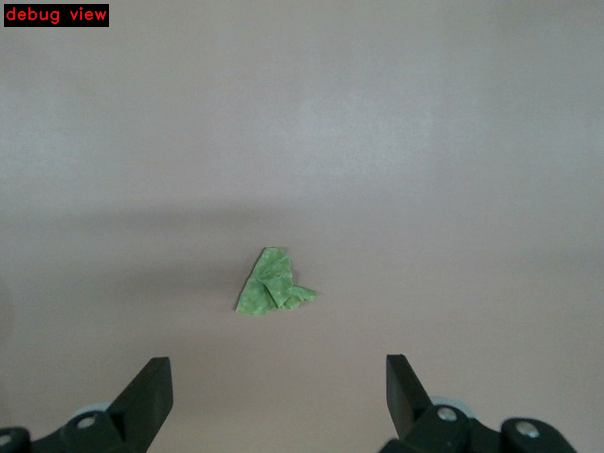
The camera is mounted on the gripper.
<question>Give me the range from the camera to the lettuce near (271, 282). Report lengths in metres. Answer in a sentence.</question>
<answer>Looking through the camera, the lettuce near (271, 282) is about 0.560 meters away.</answer>
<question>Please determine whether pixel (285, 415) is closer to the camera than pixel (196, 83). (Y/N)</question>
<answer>N</answer>
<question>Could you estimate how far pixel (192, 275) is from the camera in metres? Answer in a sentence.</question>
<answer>The photo places pixel (192, 275) at a depth of 0.560 meters.</answer>
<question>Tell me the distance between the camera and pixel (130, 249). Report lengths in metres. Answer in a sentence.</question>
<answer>Looking through the camera, pixel (130, 249) is about 0.549 meters away.</answer>
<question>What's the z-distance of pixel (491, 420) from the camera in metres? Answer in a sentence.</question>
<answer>Relative to the camera, pixel (491, 420) sits at a depth of 0.619 meters.</answer>
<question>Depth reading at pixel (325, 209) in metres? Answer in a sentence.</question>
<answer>Pixel (325, 209) appears at a camera distance of 0.548 meters.</answer>
